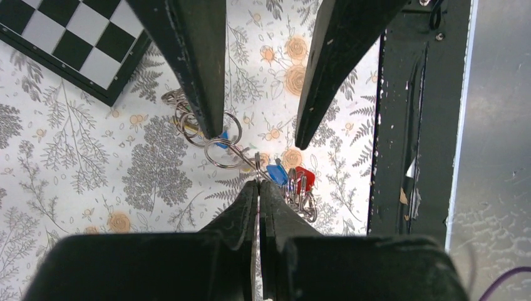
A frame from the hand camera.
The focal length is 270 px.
Question: Which direction, left or right, would a camera pan that heads toward the black-and-white chequered board at pixel column 82, row 36?
Answer: left

Question: If something struck the black-and-white chequered board at pixel column 82, row 36 on its left as seen in the photo, would the black-and-white chequered board at pixel column 82, row 36 move toward the edge or the middle of the frame?
Answer: the middle

Question: I want to add a text label beside the blue-tagged key at pixel column 221, row 145 on its side facing the gripper. Should it go to the right or left of the blue-tagged key at pixel column 221, row 145?
Answer: right

Question: To tap the blue-tagged key at pixel column 221, row 145 on the edge farthest from the gripper, which edge should the gripper aim for, right or left as seen by the camera?
Answer: left

